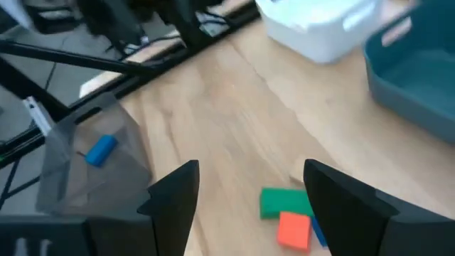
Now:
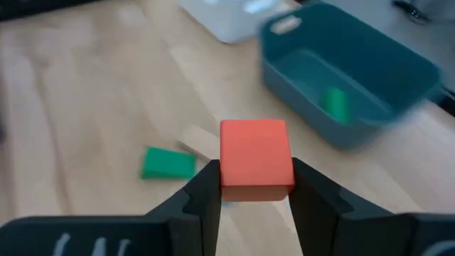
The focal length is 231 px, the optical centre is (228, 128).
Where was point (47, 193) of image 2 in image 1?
hidden
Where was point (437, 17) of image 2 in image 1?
out of view
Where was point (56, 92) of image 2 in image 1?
[181, 137]
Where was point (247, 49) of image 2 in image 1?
[348, 64]
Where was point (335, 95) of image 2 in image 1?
out of view
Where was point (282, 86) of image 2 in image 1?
[403, 104]
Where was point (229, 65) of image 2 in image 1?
[330, 87]
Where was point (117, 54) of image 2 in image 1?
[222, 95]
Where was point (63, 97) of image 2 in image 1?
[186, 140]
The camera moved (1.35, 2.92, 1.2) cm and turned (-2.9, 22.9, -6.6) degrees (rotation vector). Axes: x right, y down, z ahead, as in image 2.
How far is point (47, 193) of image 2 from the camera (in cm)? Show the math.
Same point in image 1: hidden, so can't triangulate
Depth by eye ≈ 24.5 cm
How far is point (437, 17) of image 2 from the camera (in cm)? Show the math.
Same point in image 1: out of view, so can't triangulate
Depth by eye ≈ 207.6 cm
